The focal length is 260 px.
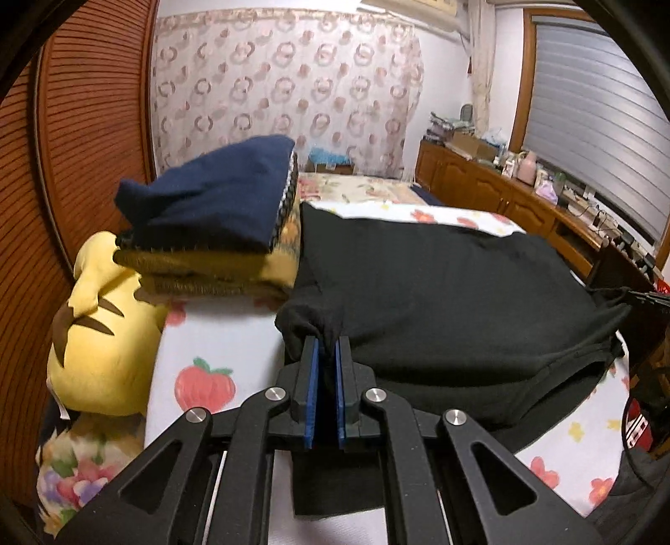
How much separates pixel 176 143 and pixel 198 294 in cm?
204.5

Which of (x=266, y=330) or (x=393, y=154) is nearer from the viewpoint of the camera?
(x=266, y=330)

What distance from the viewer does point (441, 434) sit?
6.2 cm

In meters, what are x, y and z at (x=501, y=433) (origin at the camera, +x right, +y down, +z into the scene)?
(0.127, 0.112, 0.133)

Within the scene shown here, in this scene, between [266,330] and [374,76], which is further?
[374,76]

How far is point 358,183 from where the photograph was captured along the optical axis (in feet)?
4.40

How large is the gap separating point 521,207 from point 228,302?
1.59m

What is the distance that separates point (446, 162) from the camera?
175.6cm

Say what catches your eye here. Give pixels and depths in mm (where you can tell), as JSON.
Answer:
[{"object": "yellow plush toy", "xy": [101, 319]}, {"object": "flower-print bed sheet", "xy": [218, 336], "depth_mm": 187}]

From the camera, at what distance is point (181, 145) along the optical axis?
1.57 m

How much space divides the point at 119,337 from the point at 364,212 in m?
0.42

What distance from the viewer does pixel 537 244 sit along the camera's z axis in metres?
0.38

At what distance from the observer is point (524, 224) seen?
1.15 meters

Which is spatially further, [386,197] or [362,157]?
[362,157]

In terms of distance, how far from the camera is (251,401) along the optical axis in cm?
7.2

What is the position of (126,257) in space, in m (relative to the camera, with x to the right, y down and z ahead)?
(-0.188, -0.022, 0.183)

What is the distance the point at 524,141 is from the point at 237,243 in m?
2.22

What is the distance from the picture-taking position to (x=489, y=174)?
1.35m
